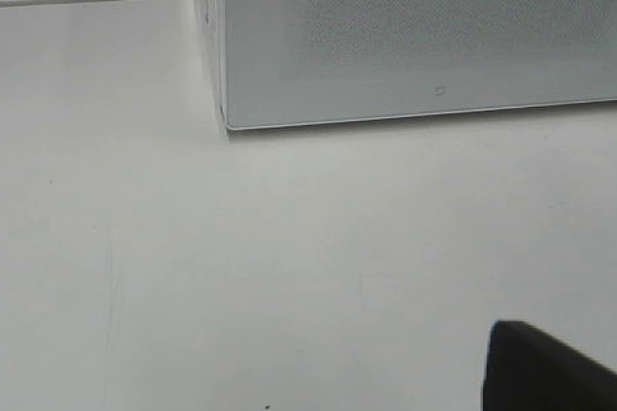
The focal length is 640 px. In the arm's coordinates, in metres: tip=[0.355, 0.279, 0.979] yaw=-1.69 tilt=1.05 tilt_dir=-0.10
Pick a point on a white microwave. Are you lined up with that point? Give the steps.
White microwave: at (333, 29)
Going straight down, the gripper lands: below the image
Offset right in the image ≈ 0.072 m
Offset up in the image ≈ 0.353 m
Image right, in the arm's axes = (cos(yaw), sin(yaw)) = (cos(-1.69), sin(-1.69)) = (-0.119, -0.993)
Image up, in the arm's axes = (-sin(yaw), cos(yaw)) = (0.993, -0.119)
Move = offset right × image right + offset up × image up = 0.072 × (-0.119, -0.993) + 0.353 × (0.993, -0.119) = (0.342, -0.114) m
Target = tip + move = (0.355, 0.279) + (0.342, -0.114) = (0.697, 0.165) m
Length of the move = √(0.342² + (-0.114)²) = 0.360 m
Lined up (within 0.02 m)? 0.360 ≥ 0.02, so no
